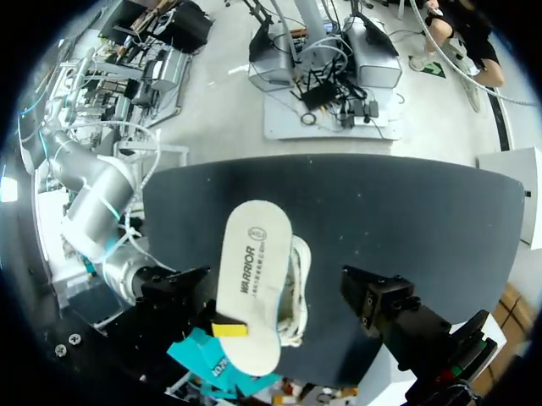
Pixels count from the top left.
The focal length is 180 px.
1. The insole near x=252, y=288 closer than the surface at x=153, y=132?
yes
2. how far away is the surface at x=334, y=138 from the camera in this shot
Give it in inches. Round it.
36 in
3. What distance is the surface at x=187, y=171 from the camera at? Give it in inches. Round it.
16 in
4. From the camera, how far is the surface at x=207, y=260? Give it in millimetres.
421 mm
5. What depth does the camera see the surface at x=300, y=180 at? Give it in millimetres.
304 mm
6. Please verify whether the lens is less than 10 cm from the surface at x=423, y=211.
no
